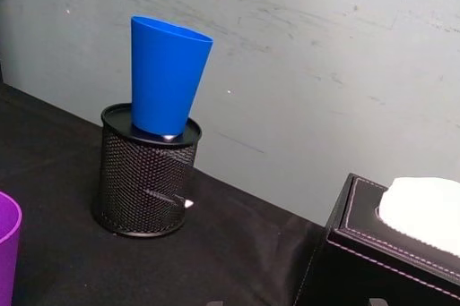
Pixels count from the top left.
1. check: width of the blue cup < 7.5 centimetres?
Yes.
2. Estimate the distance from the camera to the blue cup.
Approx. 26.2 centimetres.
